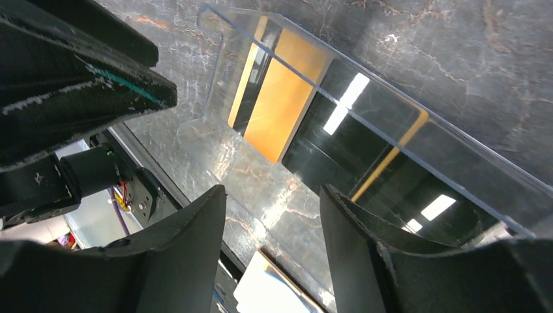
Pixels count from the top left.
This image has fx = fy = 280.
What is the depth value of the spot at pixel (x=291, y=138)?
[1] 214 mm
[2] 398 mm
[1]
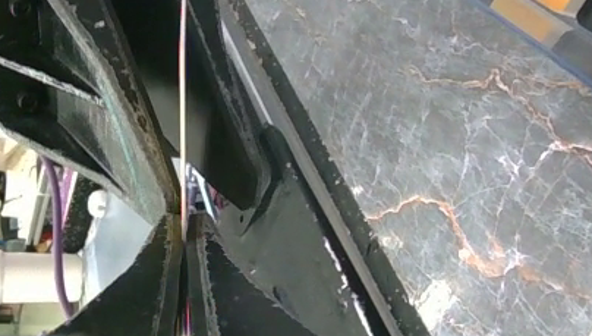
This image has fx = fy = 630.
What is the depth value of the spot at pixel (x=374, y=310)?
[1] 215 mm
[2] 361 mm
[2]
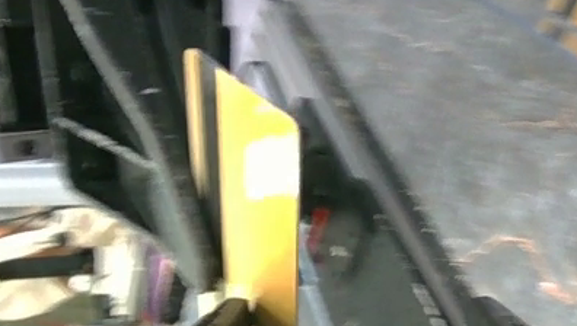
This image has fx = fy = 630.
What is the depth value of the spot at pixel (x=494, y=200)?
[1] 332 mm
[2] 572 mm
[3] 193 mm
[1]
